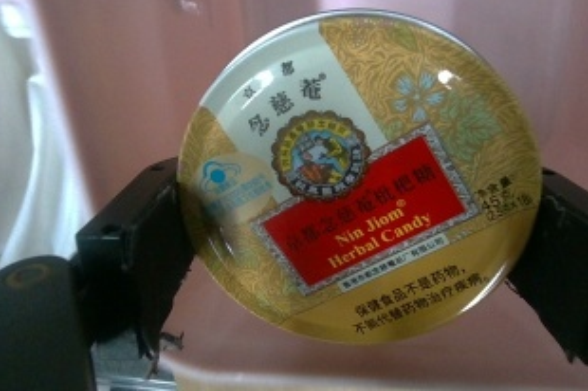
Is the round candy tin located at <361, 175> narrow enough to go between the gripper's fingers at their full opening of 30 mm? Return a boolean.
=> false
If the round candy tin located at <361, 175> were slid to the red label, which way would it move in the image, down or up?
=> down
